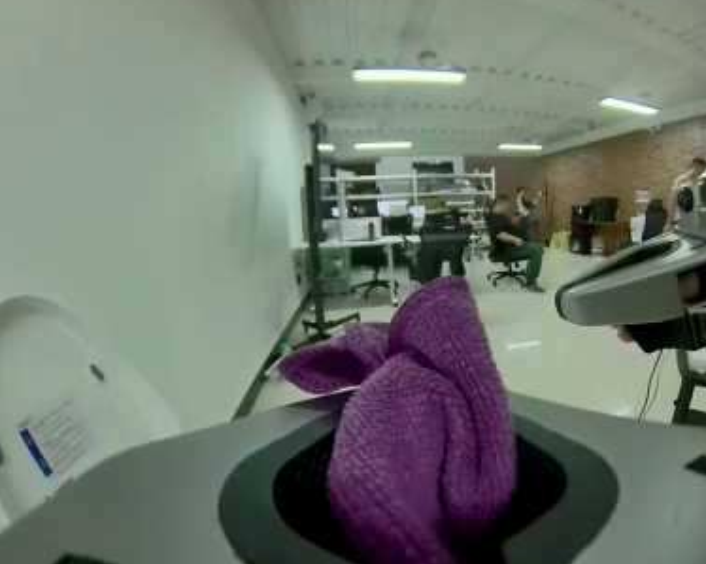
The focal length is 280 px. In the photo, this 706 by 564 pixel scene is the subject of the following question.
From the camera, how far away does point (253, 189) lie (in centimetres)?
197.9

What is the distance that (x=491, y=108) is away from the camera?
160.13 inches

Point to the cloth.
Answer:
(425, 461)

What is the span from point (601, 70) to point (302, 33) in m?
3.979

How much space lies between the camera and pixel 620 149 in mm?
3626

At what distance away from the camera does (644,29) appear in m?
1.205

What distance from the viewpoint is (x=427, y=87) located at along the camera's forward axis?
3.483m

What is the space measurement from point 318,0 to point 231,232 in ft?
6.686

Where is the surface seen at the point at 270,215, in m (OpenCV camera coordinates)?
(-0.698, -0.538, 2.371)

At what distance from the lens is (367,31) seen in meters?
2.196

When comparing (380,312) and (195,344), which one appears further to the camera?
(380,312)

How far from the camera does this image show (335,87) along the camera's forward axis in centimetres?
347.9

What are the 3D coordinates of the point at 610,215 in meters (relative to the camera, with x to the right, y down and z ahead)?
(5.007, -1.191, 4.054)

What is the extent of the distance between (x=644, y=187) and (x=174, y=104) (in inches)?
265.88

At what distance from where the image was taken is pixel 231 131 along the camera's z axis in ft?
5.052

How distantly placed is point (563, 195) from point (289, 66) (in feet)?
18.251

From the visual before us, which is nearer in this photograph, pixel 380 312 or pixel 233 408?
pixel 233 408

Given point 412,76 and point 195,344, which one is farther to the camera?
point 412,76
